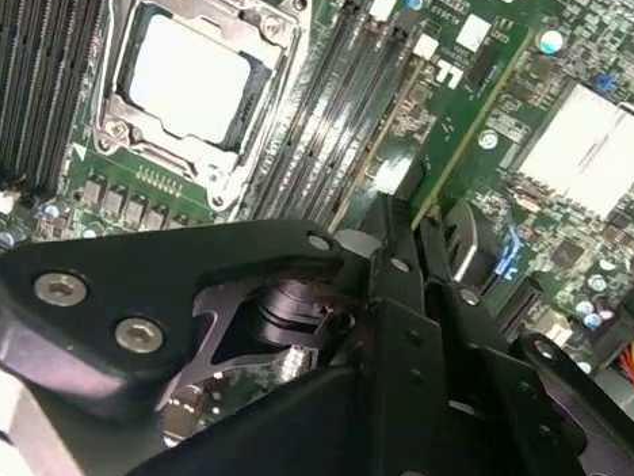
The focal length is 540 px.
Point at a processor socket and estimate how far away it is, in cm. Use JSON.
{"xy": [201, 63], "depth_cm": 21.4}
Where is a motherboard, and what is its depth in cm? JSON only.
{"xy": [550, 90], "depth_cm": 21.6}
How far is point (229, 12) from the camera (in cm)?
20.6
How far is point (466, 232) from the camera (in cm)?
19.0
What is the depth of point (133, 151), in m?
0.236
